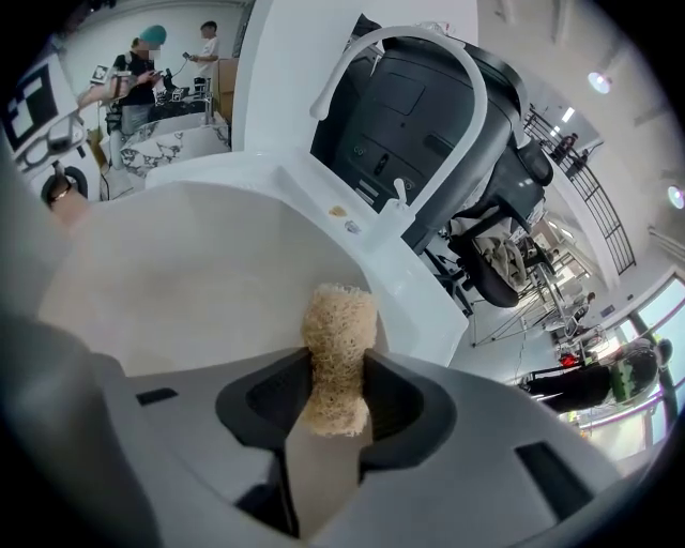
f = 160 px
> Compute the depth of the loofah at (340, 315) in camera coordinates. I need it in inches.
around 4.0 in
> What is the true 3D distance from the loofah at (340, 315) to the surface at (219, 211)? I need it in inches.
around 6.8 in
> Report the point-to-point distance between the surface at (245, 154) and the surface at (326, 195). I need it in inches.
around 10.7 in
